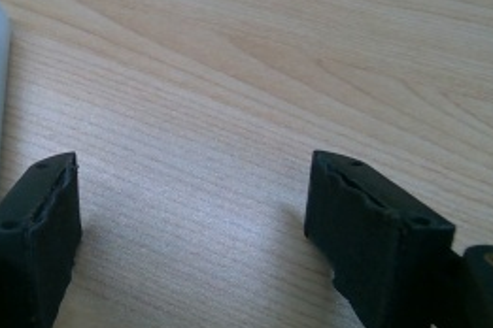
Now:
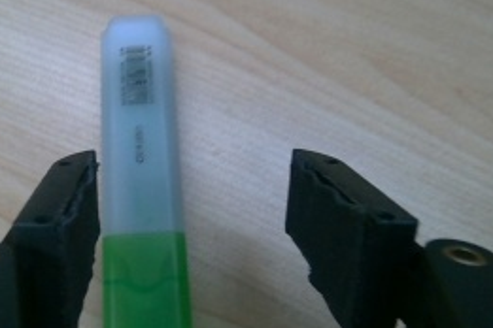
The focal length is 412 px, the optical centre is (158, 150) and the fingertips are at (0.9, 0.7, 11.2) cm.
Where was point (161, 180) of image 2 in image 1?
out of view
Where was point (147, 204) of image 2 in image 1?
out of view
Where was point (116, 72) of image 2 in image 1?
out of view
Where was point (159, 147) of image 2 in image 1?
out of view
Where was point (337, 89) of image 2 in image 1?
[191, 66]
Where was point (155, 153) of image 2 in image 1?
out of view
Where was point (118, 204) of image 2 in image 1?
out of view
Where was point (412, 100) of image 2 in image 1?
[271, 73]
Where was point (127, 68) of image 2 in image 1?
out of view
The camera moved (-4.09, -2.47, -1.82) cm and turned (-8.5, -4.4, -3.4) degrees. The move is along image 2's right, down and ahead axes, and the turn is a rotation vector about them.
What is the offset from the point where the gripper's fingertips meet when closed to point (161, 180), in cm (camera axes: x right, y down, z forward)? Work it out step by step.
In image 1: out of view, so can't triangulate
Estimated depth ≈ 12.1 cm
Right of the camera = (x - centre x) × depth / focal length = (161 - 158) × 12.1 / 412 = 0.1 cm
Down from the camera = (y - centre y) × depth / focal length = (180 - 150) × 12.1 / 412 = 0.9 cm
From the fingertips = (right, down, depth) - fingertips = (0.1, 0.9, 12.1) - (0.9, 0.7, 11.2) = (-0.8, 0.2, 0.9) cm
Between the fingers? maybe
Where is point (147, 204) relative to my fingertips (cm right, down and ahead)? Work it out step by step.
In image 1: out of view, so can't triangulate
Estimated depth ≈ 11.8 cm
Right of the camera = (x - centre x) × depth / focal length = (147 - 158) × 11.8 / 412 = -0.3 cm
Down from the camera = (y - centre y) × depth / focal length = (204 - 150) × 11.8 / 412 = 1.5 cm
From the fingertips = (right, down, depth) - fingertips = (-0.3, 1.5, 11.8) - (0.9, 0.7, 11.2) = (-1.2, 0.8, 0.6) cm
Between the fingers? maybe
